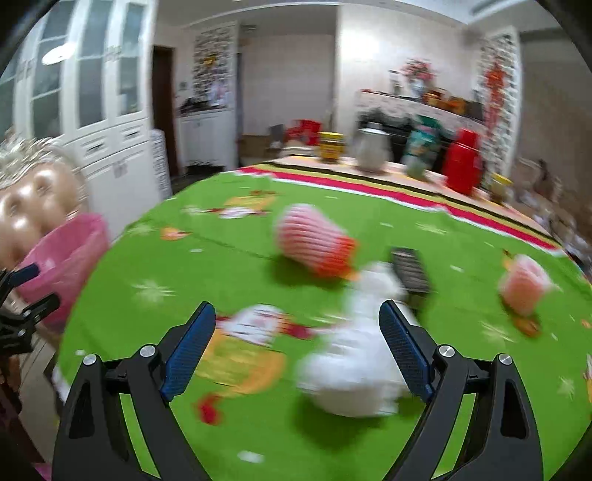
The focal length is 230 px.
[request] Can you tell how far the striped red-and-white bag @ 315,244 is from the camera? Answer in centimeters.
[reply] 26.8
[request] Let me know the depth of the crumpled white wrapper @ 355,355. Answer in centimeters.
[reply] 13.4
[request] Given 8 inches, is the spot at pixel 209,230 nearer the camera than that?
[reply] no
